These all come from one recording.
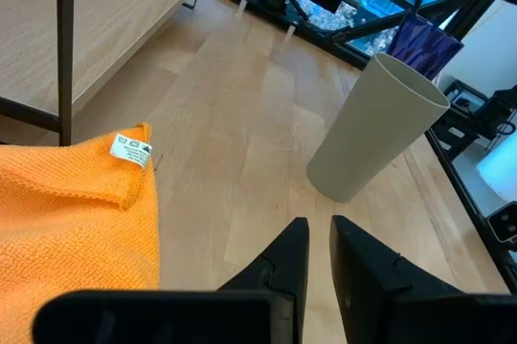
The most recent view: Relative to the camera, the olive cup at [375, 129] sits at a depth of 26.0 centimetres.
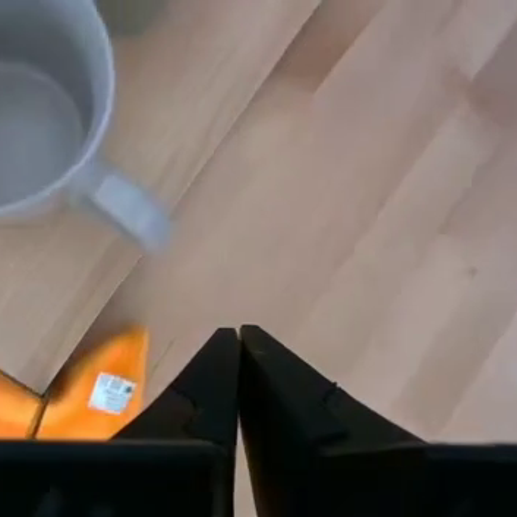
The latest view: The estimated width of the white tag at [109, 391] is 2.2 centimetres.
